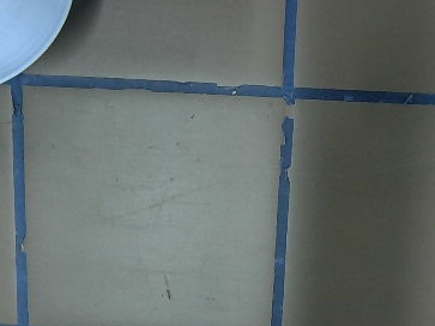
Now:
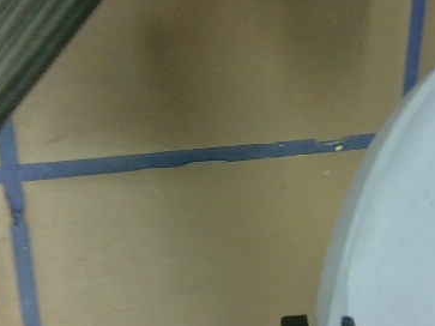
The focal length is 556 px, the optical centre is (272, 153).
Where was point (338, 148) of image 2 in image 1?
[234, 91]
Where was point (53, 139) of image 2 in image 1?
[42, 60]
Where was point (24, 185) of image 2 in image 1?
[23, 87]
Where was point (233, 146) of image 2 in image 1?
[156, 80]
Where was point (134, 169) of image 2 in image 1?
[90, 87]
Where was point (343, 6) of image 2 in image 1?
out of view
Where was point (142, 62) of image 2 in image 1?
[99, 16]
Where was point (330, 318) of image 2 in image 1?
moved
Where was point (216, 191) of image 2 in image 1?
[144, 111]
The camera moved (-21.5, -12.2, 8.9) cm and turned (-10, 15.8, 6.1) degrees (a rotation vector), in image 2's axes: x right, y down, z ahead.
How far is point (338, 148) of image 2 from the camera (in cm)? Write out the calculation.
Match in image 1: (234, 91)
Lens distortion: small
With the camera's turn undone = (234, 91) rotated by (10, -15.8, -6.1) degrees = (55, -4)
Parallax in x = 55 − 338 = -283 px
Pixels from centre = 55 − 272 = -217 px
Depth = (focal length × move right − pixels from centre × move ahead) ÷ parallax = (556 × (-21.5) − (-217) × 8.9) ÷ (-283) = (-11954 − (-1931.3)) ÷ (-283) = -10022.7 ÷ (-283) = 35.4 cm
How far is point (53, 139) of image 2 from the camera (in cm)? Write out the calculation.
Match in image 1: (42, 60)
Lens distortion: small
With the camera's turn undone = (42, 60) rotated by (10, -15.8, -6.1) degrees = (-202, -31)
Parallax in x = -202 − 53 = -255 px
Pixels from centre = -202 − 272 = -474 px
Depth = (focal length × move right − pixels from centre × move ahead) ÷ parallax = (556 × (-21.5) − (-474) × 8.9) ÷ (-255) = (-11954 − (-4218.6)) ÷ (-255) = -7735.4 ÷ (-255) = 30.3 cm
